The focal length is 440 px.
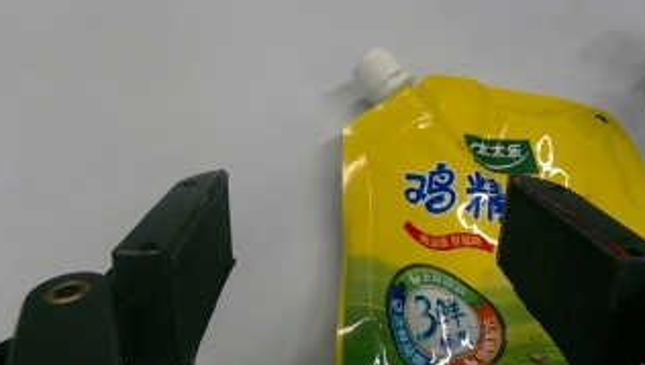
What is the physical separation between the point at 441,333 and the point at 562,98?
158 millimetres

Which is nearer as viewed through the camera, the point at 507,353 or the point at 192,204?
the point at 192,204

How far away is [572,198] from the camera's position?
0.084m

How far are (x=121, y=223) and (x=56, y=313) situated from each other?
0.352ft

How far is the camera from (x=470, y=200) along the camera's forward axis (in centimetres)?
17.6

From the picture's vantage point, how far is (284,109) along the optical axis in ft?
0.669

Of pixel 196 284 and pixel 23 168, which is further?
pixel 23 168

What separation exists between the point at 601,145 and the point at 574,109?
2.6 centimetres

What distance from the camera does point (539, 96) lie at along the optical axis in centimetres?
22.4

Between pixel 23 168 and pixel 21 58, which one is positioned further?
pixel 21 58

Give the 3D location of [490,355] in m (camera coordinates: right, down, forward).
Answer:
(0.051, 0.053, 0.135)

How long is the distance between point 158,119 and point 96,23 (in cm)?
7.4

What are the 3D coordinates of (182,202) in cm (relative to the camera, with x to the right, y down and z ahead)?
(-2.6, 0.4, 8.2)

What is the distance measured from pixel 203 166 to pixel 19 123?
0.078 metres

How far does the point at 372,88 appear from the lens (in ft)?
0.629

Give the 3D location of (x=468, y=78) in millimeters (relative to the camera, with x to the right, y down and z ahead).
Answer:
(77, -55, 233)

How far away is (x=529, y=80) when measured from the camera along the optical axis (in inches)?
9.43

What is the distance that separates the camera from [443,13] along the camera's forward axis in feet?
0.870

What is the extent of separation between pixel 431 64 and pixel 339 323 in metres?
0.156

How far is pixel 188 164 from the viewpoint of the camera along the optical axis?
0.590ft

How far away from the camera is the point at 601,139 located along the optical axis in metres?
0.210

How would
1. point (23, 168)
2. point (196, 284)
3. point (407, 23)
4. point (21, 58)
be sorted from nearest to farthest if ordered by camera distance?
1. point (196, 284)
2. point (23, 168)
3. point (21, 58)
4. point (407, 23)

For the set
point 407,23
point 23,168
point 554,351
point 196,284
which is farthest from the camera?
point 407,23
